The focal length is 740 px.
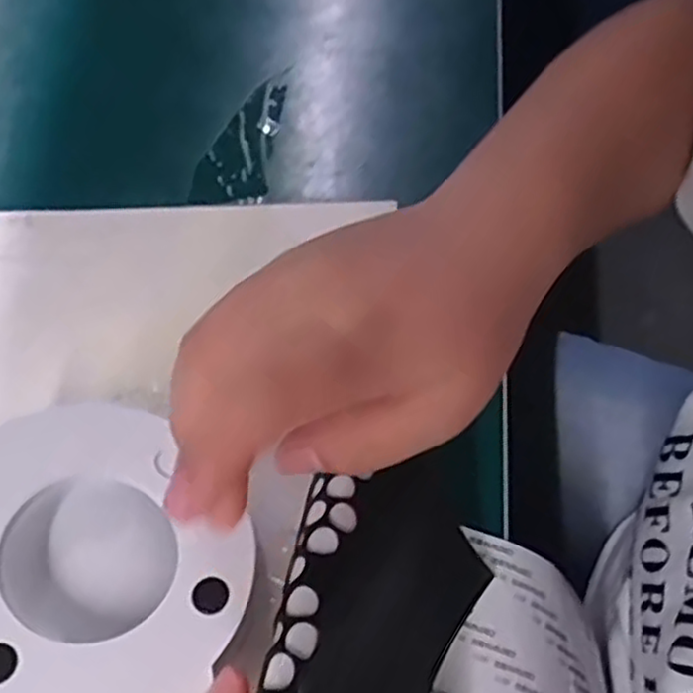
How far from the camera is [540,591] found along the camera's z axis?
33.0 centimetres

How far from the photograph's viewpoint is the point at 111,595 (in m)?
0.226

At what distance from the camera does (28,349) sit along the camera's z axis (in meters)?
0.400

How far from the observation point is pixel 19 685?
7.78 inches

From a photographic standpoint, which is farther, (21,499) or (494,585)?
(494,585)

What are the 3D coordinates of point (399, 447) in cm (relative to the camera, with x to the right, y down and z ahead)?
(1.5, 2.9, 21.0)

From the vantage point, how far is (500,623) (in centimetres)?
31.5

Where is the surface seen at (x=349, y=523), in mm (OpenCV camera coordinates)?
(1, 58, 238)

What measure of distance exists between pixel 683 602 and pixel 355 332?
18.5cm

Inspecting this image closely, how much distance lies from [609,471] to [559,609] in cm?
20.9

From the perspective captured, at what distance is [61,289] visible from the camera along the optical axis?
1.349 ft

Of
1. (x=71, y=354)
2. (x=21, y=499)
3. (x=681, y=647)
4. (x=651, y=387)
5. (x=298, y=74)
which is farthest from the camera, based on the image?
(x=651, y=387)

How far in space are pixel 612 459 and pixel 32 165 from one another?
432mm

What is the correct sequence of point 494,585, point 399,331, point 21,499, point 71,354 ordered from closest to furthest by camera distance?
1. point 399,331
2. point 21,499
3. point 494,585
4. point 71,354

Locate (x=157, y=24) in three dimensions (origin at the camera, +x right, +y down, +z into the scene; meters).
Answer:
(-0.121, -0.207, 0.509)

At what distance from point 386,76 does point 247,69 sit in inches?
3.82

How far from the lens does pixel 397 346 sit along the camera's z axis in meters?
0.194

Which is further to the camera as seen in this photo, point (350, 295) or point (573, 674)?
point (573, 674)

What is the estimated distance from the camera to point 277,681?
0.198 metres

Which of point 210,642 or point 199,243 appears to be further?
point 199,243

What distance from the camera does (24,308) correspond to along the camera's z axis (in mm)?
411

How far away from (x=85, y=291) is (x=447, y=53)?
259mm

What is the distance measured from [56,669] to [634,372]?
1.582ft
